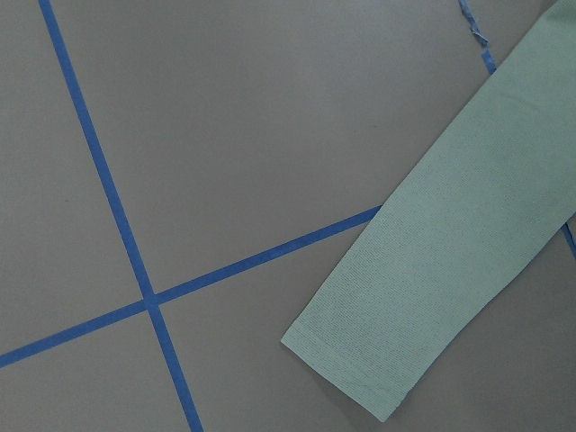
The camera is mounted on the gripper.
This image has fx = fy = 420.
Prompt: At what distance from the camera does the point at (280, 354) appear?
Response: 0.377 m

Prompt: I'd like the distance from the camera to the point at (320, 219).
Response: 0.396 m

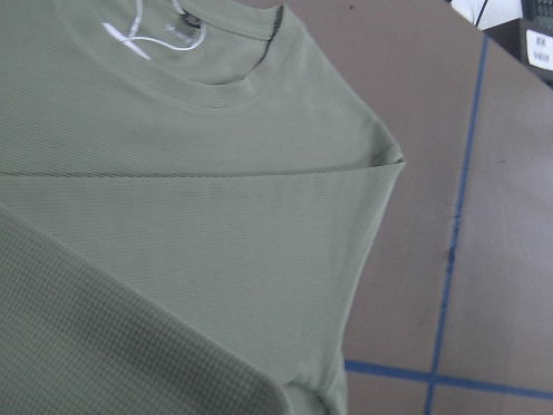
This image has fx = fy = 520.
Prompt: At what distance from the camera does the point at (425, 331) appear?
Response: 0.547 m

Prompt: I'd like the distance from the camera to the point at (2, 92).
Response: 0.306 m

